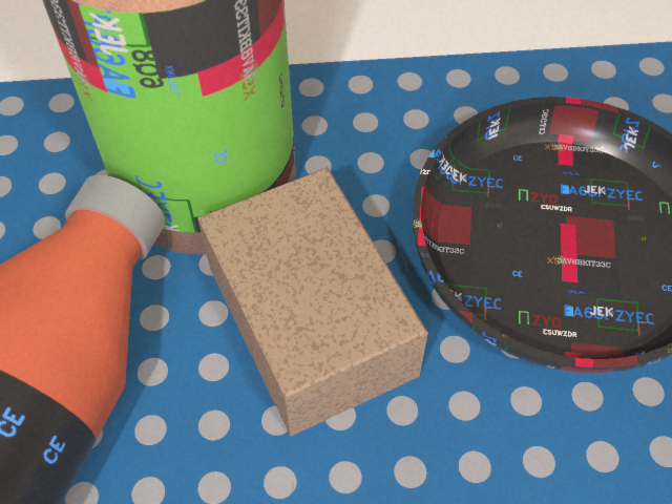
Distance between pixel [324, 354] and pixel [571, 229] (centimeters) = 11.5
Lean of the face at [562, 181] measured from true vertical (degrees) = 90
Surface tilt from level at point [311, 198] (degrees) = 0
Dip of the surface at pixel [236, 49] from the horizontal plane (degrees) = 90
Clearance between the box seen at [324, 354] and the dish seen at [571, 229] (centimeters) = 1.6
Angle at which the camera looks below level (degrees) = 58
